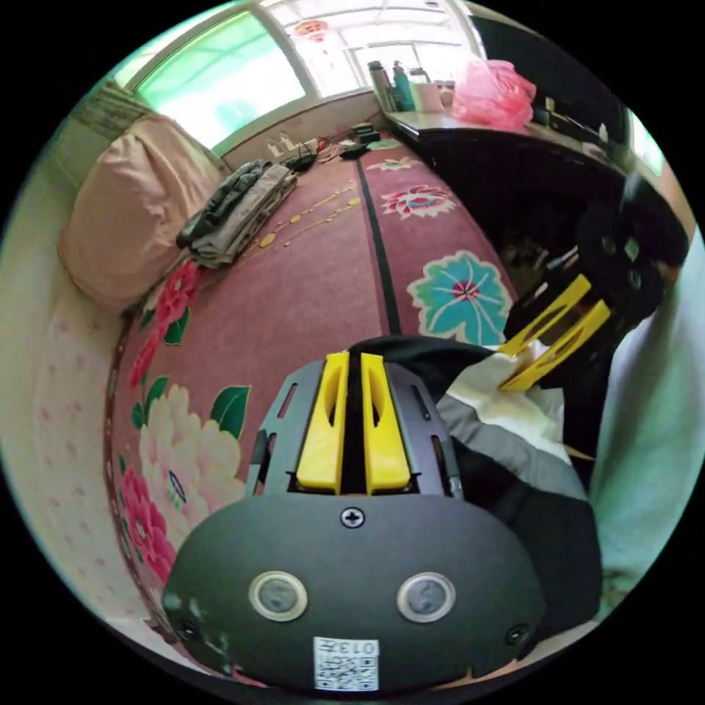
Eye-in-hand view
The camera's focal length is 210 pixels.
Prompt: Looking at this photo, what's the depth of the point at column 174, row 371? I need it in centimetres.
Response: 43.9 cm

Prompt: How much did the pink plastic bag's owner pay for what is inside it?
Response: I can't tell from a photo what was paid for it.

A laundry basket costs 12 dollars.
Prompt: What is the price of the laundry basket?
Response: The laundry basket costs 12 dollars.

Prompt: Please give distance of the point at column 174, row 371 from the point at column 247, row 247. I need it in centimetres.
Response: 40.1 cm

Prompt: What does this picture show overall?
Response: A fisheye view of a bedroom shows grippers with yellow fingers over a bed with a floral cover, near a window and a cluttered desk.

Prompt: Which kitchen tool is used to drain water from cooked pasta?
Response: A colander.

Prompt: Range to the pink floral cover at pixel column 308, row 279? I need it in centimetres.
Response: 36.2 cm

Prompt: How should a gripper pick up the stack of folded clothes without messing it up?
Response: Support it from underneath and keep it level.

